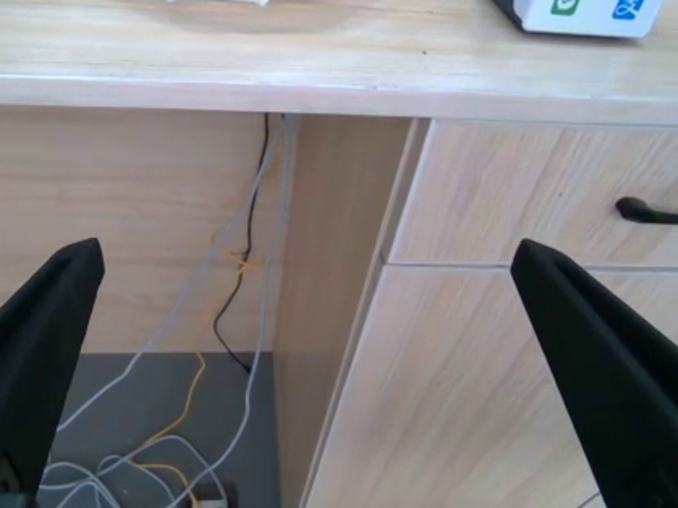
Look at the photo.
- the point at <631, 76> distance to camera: 39 cm
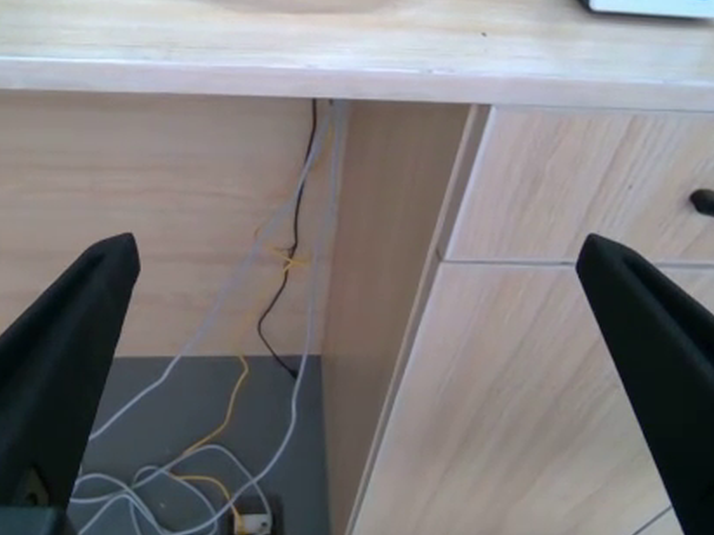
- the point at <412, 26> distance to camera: 35 cm
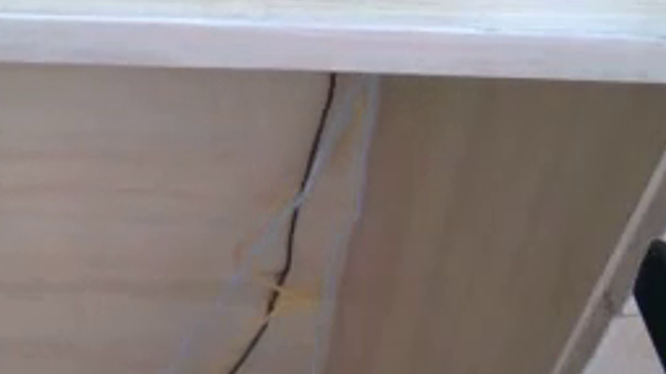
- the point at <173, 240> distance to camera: 96 cm
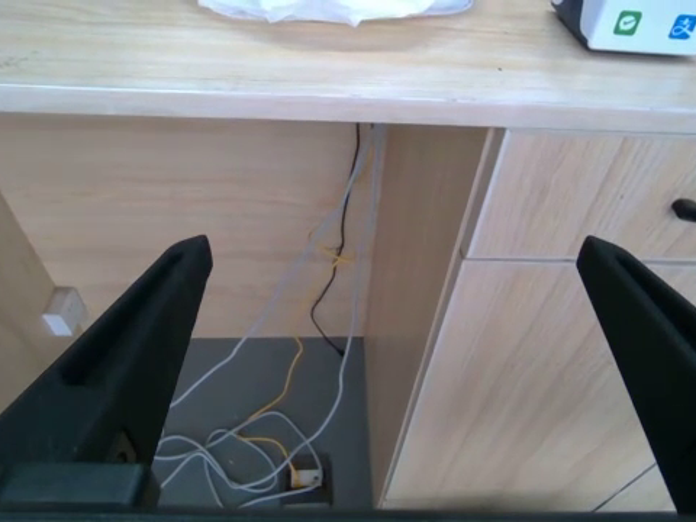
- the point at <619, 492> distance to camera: 84 cm
